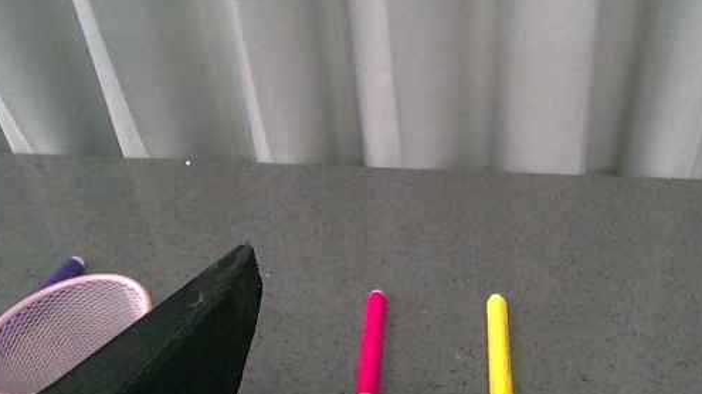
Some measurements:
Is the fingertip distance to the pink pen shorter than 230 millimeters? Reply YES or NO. NO
